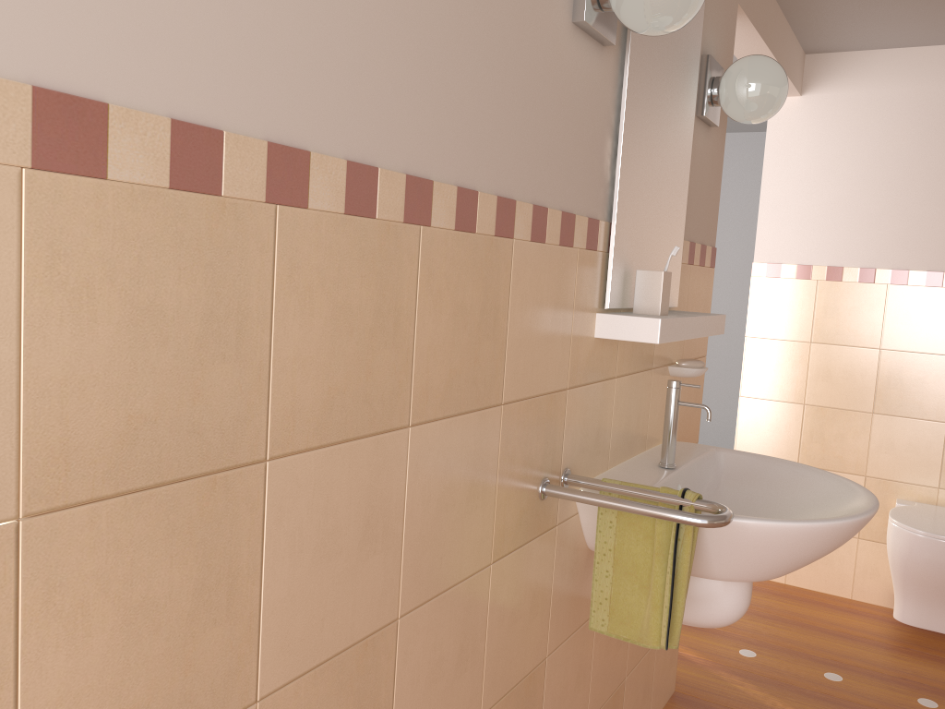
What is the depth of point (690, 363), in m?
2.150
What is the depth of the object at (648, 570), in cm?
153.0
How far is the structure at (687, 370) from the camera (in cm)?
216.2
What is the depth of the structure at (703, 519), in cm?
146.9
